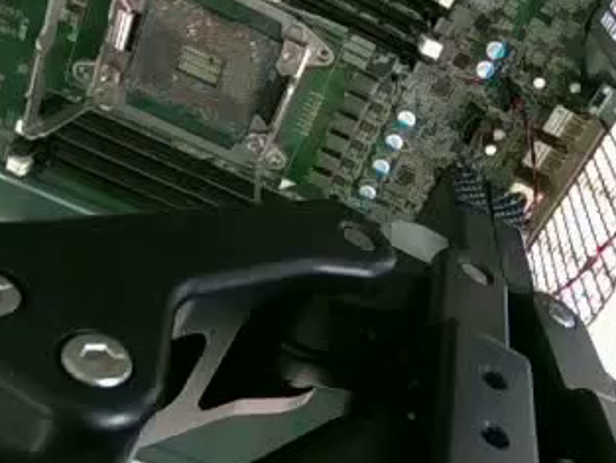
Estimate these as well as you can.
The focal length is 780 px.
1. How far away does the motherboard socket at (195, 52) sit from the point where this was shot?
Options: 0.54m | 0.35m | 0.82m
0.35m
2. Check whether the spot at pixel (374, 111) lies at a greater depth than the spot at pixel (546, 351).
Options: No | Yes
Yes
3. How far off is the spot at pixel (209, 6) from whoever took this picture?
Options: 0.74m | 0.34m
0.34m
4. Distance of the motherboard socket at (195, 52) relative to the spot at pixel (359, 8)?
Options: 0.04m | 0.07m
0.07m
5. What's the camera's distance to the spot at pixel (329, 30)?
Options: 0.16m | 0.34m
0.34m
